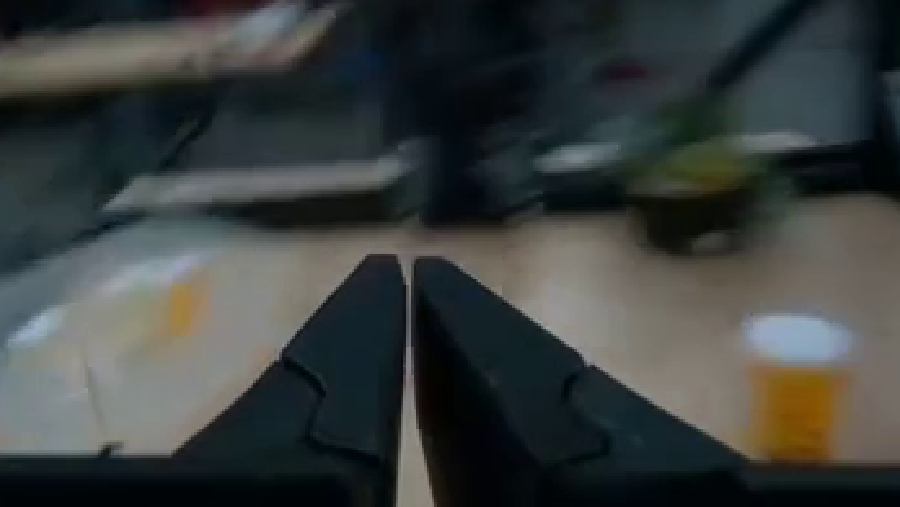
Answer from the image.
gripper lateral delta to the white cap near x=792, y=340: Right by 0.211 m.
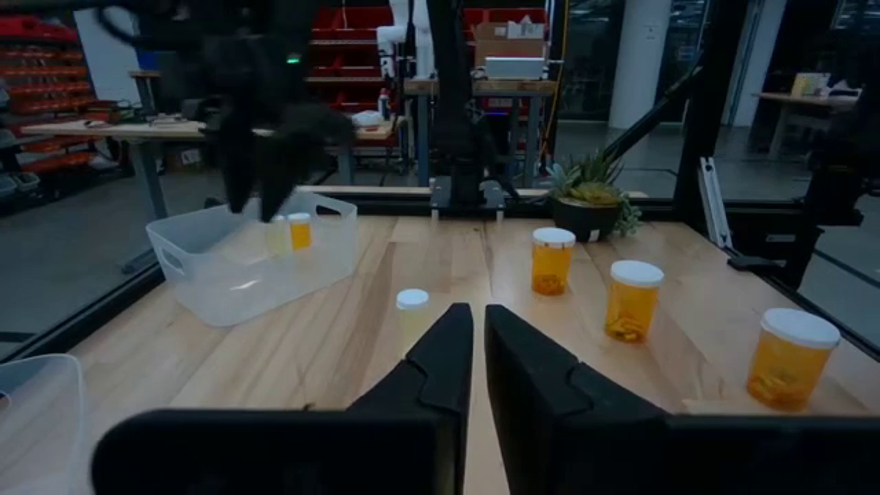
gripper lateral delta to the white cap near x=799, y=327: Right by 0.252 m.
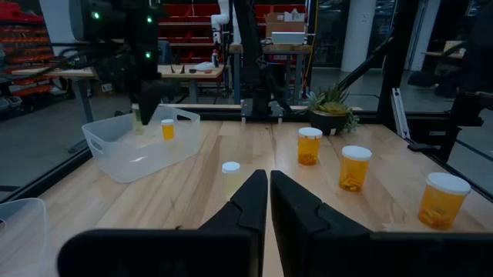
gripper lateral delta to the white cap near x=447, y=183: Right by 0.252 m.
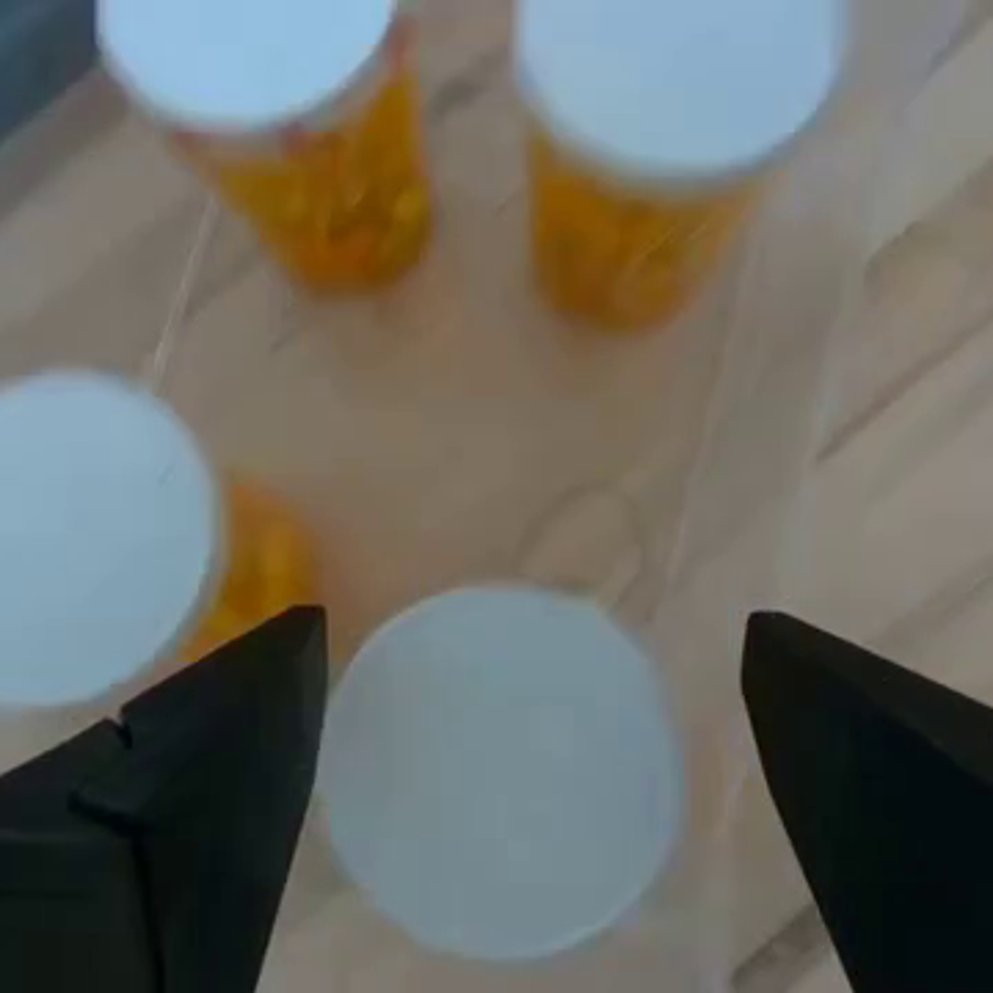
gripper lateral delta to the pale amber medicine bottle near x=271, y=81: Left by 0.038 m.
